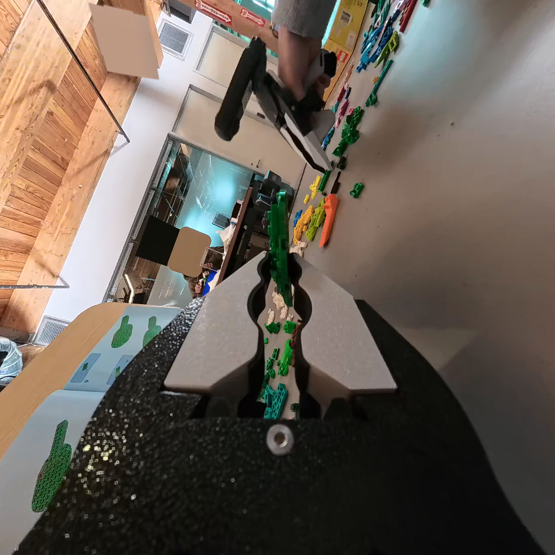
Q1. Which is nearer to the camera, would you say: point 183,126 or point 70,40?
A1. Point 70,40

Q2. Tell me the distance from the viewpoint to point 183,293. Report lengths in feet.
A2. 12.6 feet

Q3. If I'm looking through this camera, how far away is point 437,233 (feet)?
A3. 0.4 feet

